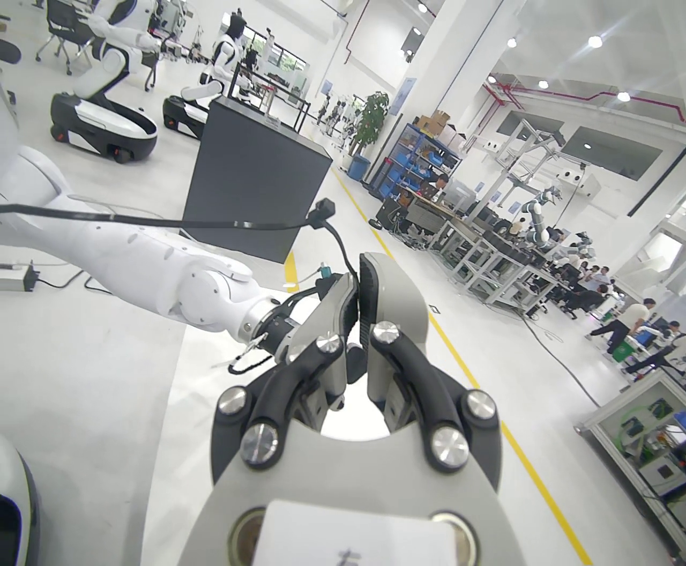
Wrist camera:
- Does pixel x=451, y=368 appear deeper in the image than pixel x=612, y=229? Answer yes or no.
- no
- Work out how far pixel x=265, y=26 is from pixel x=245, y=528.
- Just about 8.14 m.
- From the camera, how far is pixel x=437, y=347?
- Its depth is about 2.31 m.
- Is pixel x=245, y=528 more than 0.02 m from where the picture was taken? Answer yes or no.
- yes
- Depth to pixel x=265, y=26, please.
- Somewhere near 5.55 m.
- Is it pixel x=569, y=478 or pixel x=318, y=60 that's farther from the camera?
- That would be pixel x=318, y=60.
